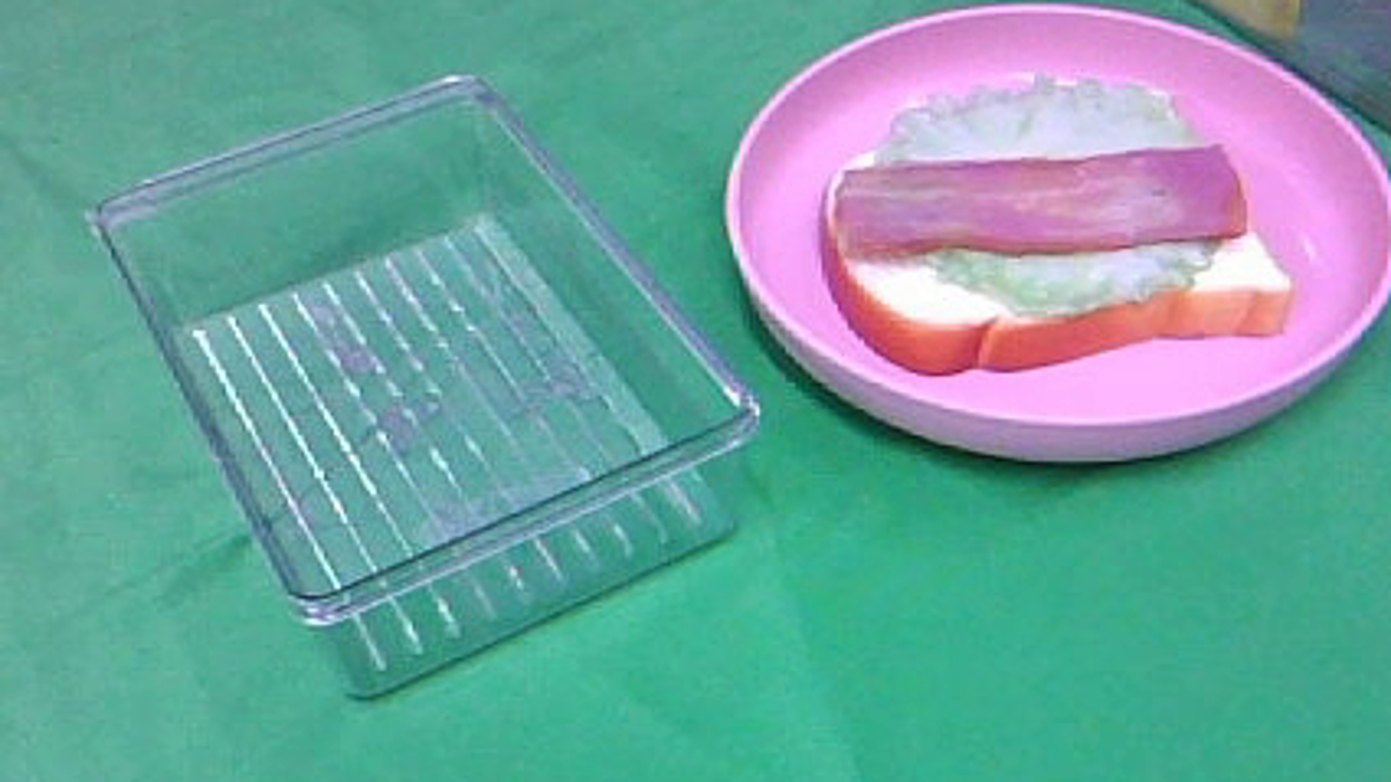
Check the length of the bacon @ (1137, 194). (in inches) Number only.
5.0
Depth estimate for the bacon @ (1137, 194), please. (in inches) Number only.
20.2
